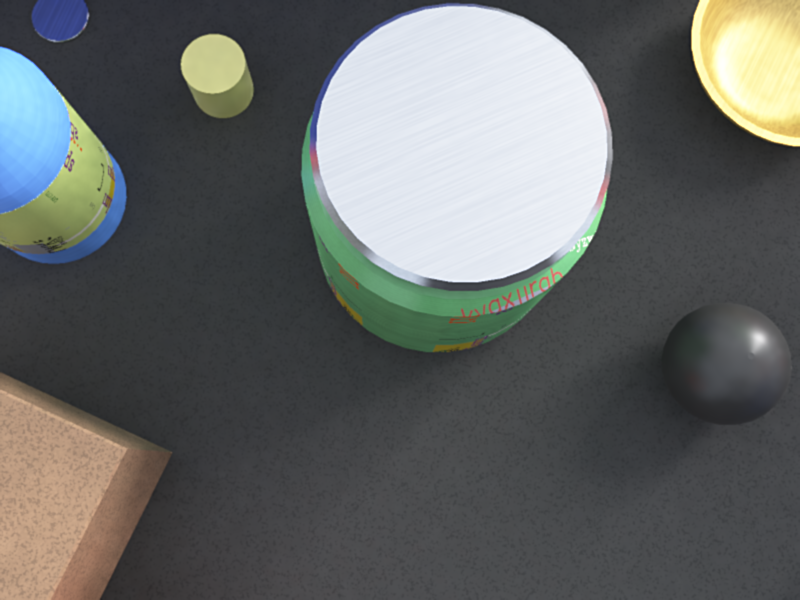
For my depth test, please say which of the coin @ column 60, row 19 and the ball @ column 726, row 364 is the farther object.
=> coin
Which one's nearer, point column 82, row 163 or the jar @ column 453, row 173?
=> jar @ column 453, row 173
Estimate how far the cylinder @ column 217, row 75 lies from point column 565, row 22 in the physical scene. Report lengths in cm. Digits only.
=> 14.1
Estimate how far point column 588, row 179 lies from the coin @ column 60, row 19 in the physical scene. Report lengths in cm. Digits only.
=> 22.9
